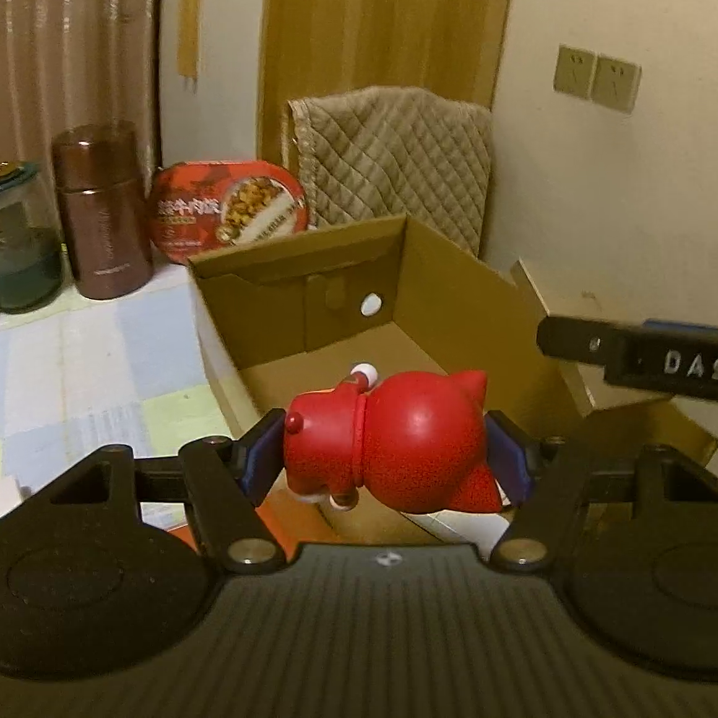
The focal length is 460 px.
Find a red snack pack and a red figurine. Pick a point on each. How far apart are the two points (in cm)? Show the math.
Red snack pack: pixel (202, 205), depth ≈ 53.0 cm
Red figurine: pixel (408, 439), depth ≈ 12.2 cm
Offset across the image ≈ 28.5 cm
Depth offset = 53.0 - 12.2 = 40.8 cm
Distance = √(offset across the image² + depth offset²) = √(28.5² + 40.8²) = 49.8 cm
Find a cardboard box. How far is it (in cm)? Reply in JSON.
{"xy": [281, 325], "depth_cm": 41.3}
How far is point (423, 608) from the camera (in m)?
0.05
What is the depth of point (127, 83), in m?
1.10
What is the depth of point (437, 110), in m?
0.74
